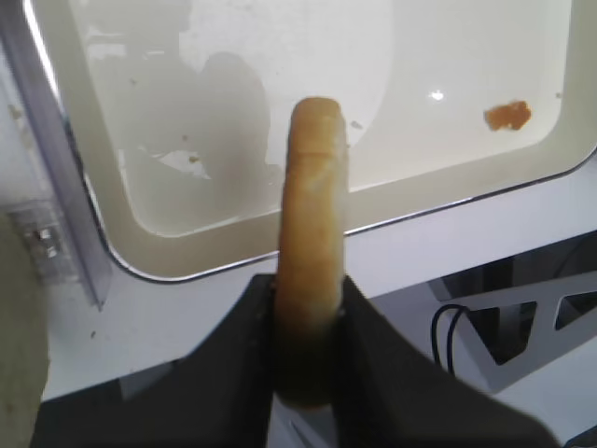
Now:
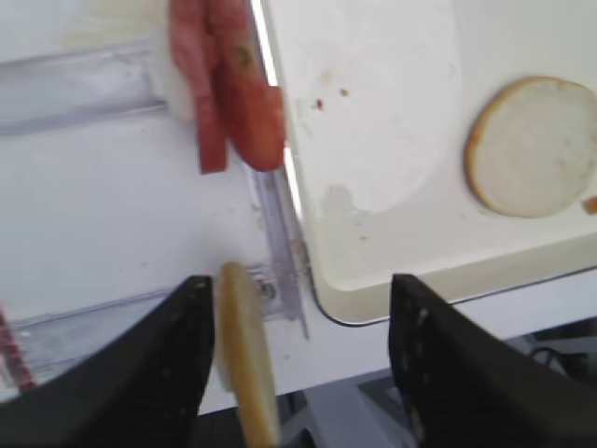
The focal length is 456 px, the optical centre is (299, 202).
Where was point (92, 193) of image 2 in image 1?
out of view
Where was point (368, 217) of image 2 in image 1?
[196, 129]
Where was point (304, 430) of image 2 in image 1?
hidden
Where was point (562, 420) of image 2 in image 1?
on the gripper
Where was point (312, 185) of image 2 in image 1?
[100, 78]
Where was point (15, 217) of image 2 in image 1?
out of view
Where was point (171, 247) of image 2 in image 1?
out of view
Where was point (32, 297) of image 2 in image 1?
out of view
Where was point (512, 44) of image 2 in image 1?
out of view
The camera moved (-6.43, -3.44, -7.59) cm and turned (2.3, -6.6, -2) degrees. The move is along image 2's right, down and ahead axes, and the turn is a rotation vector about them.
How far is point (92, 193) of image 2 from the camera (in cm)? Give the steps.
Match in image 1: out of view, so can't triangulate
Depth by eye ≈ 25.1 cm
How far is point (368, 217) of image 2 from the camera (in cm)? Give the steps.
Match in image 1: (196, 129)
Lens distortion: small
With the camera's turn undone = (196, 129) rotated by (-2.3, 6.6, 2) degrees = (253, 146)
Shift in x = 253 - 368 = -115 px
Pixels from centre = 253 - 299 = -46 px
Depth = (focal length × move right - pixels from centre × move ahead) / shift = (456 × (-6.43) - (-46) × (-7.59)) / (-115) = (-2932.08 - 349.14) / (-115) = -3281.22 / (-115) = 28.5 cm
